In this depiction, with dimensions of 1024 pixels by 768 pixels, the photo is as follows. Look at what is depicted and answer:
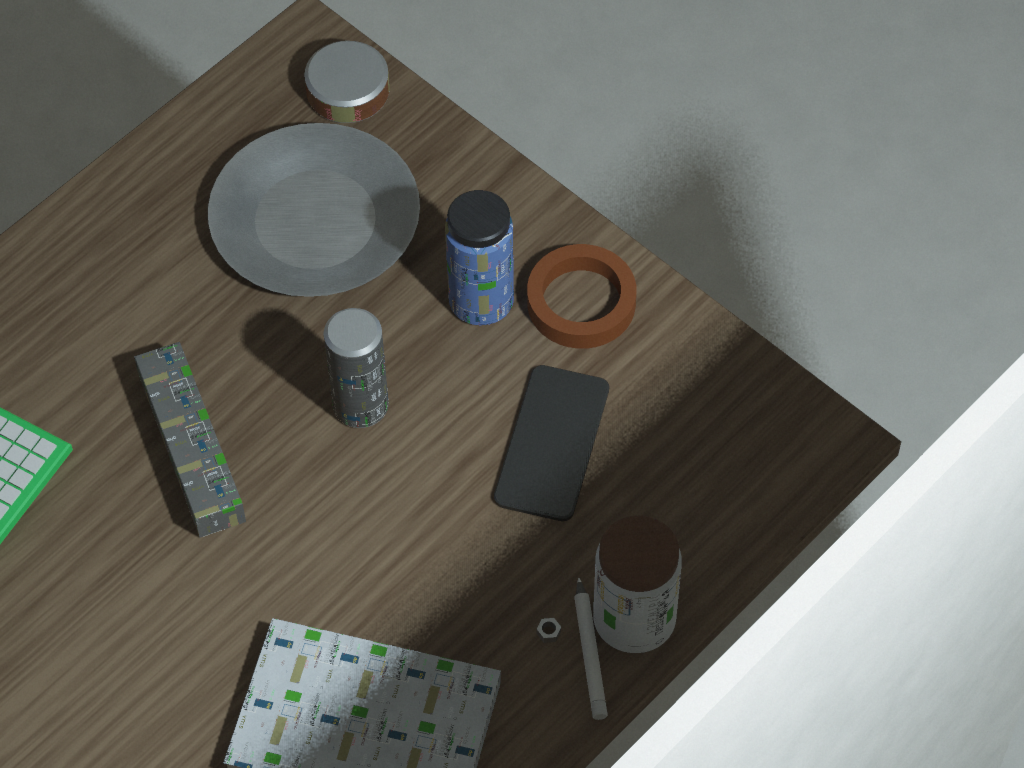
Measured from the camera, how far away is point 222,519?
243.3 centimetres

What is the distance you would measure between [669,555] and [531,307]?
36.6 centimetres

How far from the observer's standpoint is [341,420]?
250.2 cm

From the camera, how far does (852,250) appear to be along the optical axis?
353.6cm

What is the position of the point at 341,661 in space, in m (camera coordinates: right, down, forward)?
(-0.152, 0.247, 2.354)

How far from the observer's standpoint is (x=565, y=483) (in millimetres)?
2463

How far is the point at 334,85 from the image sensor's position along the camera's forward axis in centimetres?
267.5

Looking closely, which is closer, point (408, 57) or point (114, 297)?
point (114, 297)

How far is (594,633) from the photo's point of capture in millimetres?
2381

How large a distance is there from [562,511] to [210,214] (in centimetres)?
47.4

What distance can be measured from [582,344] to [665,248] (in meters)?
1.016

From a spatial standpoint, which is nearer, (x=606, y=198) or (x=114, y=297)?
(x=114, y=297)

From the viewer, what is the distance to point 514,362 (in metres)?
2.543

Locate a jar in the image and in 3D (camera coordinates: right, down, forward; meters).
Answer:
[636,584], at (0.107, 0.172, 2.268)

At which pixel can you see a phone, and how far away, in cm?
(551, 443), 248.6 cm

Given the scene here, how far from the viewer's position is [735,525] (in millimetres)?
2448

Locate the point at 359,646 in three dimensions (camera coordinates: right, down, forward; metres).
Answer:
(-0.136, 0.234, 2.362)

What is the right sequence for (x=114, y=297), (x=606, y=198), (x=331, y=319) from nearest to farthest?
(x=331, y=319)
(x=114, y=297)
(x=606, y=198)

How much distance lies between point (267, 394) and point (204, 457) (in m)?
0.109
